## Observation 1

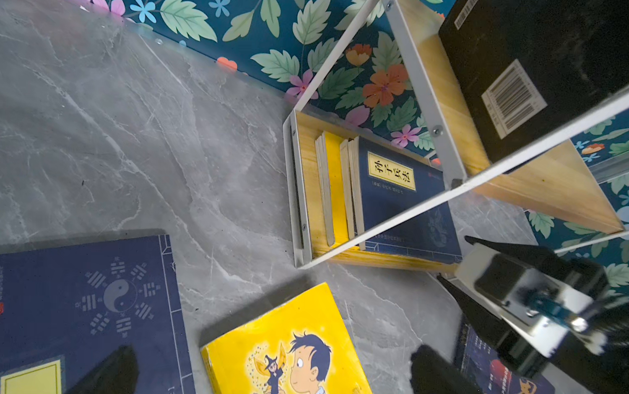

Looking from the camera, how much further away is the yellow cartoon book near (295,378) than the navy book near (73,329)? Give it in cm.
About 8.5 centimeters.
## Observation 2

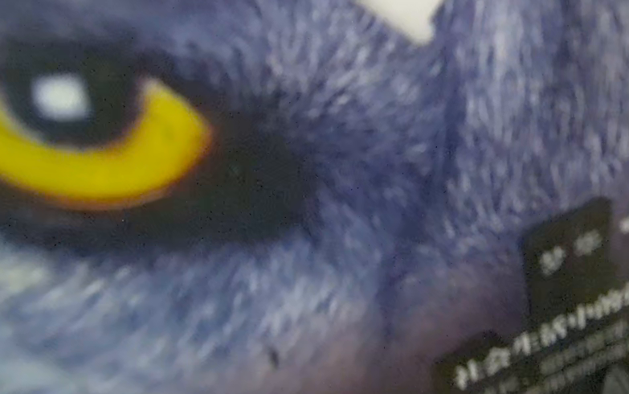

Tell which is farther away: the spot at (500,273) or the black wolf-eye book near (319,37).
The spot at (500,273).
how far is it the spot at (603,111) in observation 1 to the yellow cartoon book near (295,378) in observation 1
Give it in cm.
About 27.2 centimeters.
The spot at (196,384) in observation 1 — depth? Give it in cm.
About 22.7 centimeters.
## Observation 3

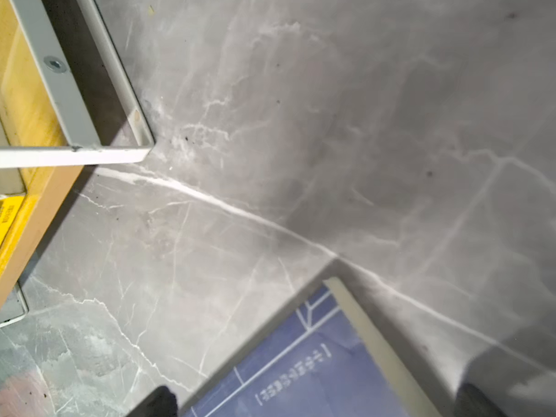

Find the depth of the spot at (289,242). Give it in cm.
About 12.1 centimeters.
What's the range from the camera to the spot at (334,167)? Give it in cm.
About 10.5 centimeters.
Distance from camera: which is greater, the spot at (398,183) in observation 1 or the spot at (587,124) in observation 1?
The spot at (398,183) in observation 1.
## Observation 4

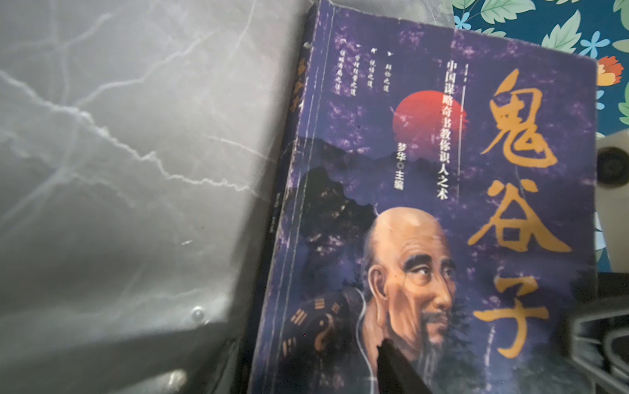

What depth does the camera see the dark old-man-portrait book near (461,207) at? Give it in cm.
About 11.6 centimeters.
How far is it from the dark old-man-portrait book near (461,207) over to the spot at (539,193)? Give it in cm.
About 3.9 centimeters.
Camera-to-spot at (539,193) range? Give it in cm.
About 12.2 centimeters.
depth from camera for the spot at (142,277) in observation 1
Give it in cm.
About 22.4 centimeters.
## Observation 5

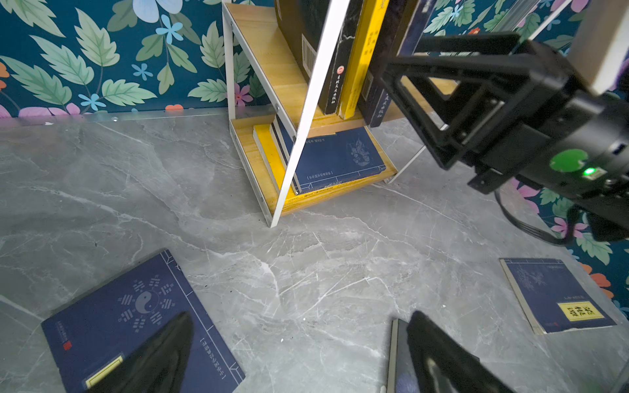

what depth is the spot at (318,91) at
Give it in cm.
About 15.9 centimeters.
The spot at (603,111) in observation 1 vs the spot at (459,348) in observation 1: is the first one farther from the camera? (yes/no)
No.
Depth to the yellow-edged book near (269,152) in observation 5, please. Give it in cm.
About 36.8 centimeters.
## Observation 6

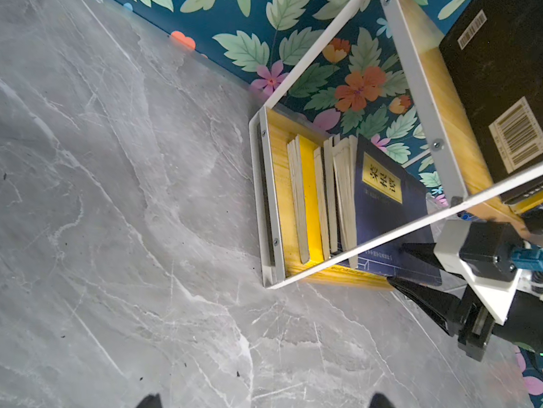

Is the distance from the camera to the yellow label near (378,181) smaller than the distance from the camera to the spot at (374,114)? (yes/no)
Yes.
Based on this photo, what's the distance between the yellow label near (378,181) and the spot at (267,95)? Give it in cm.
About 23.0 centimeters.
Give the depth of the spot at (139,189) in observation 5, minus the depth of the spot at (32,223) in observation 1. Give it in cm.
14.1 centimeters.
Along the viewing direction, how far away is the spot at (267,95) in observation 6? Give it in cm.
About 50.2 centimeters.
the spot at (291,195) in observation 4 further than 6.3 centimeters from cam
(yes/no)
Yes.
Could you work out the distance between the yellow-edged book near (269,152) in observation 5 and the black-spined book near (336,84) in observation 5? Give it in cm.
About 20.1 centimeters.
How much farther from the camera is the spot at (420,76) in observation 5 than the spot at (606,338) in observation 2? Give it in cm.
5.6 centimeters.
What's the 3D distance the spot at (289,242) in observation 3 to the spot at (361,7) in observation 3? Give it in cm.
About 7.7 centimeters.
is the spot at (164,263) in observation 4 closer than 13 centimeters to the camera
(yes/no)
Yes.
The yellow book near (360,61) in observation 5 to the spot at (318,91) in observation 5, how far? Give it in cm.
About 4.2 centimeters.
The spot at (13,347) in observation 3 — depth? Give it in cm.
About 37.4 centimeters.
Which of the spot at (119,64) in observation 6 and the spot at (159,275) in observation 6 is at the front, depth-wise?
The spot at (159,275) in observation 6.
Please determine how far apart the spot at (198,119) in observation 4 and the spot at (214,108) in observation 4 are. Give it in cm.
About 0.8 centimeters.
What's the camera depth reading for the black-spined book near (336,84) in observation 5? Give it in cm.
About 18.7 centimeters.
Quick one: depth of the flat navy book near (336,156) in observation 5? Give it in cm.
About 38.2 centimeters.
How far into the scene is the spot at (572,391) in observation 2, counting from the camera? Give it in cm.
About 9.2 centimeters.
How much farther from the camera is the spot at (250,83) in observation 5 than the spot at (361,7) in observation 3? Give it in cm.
37.9 centimeters.
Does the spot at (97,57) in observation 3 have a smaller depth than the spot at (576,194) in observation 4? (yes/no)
No.
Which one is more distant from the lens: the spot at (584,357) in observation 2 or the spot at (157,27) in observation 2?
The spot at (584,357) in observation 2.
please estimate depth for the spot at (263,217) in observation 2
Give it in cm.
About 6.0 centimeters.
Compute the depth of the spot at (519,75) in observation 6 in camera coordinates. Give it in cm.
About 22.6 centimeters.
